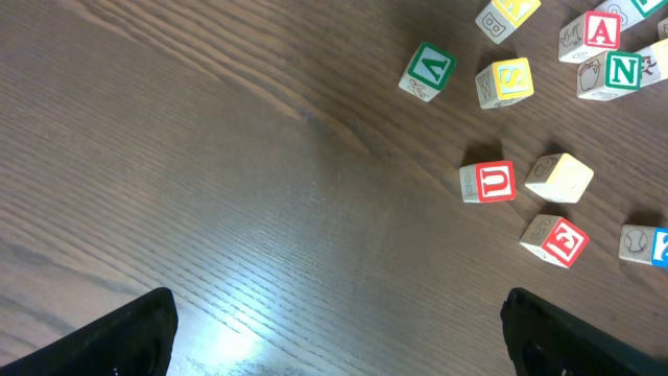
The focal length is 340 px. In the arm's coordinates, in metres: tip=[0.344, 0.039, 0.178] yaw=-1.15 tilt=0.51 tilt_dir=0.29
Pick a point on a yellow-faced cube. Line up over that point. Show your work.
Yellow-faced cube: pixel (504, 83)
Going straight down, the gripper lands at: (319, 240)
Error right in the image ≈ 0.142 m
Error up in the image ≈ 0.125 m
Image right, in the arm's axes = (cos(yaw), sin(yaw)) = (cos(-1.15), sin(-1.15)) = (0.408, -0.913)
Image up, in the arm's axes = (-sin(yaw), cos(yaw)) = (0.913, 0.408)
Move = error right × image right + error up × image up = 0.142 × (0.408, -0.913) + 0.125 × (0.913, 0.408) = (0.172, -0.079) m
Goal = tip + move = (0.344, 0.039) + (0.172, -0.079) = (0.516, -0.040) m
Length of the move = √(0.172² + (-0.079)²) = 0.189 m
Lined up before the move (within 0.02 m)? 0.189 ≥ 0.02, so no
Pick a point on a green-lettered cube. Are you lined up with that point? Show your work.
Green-lettered cube: pixel (428, 73)
Going straight down, the gripper lands at: (319, 240)
Error right in the image ≈ 0.082 m
Error up in the image ≈ 0.130 m
Image right, in the arm's axes = (cos(yaw), sin(yaw)) = (cos(-1.15), sin(-1.15)) = (0.408, -0.913)
Image up, in the arm's axes = (-sin(yaw), cos(yaw)) = (0.913, 0.408)
Move = error right × image right + error up × image up = 0.082 × (0.408, -0.913) + 0.130 × (0.913, 0.408) = (0.152, -0.022) m
Goal = tip + move = (0.344, 0.039) + (0.152, -0.022) = (0.496, 0.017) m
Length of the move = √(0.152² + (-0.022)²) = 0.154 m
Lined up (within 0.02 m)? 0.154 ≥ 0.02, so no
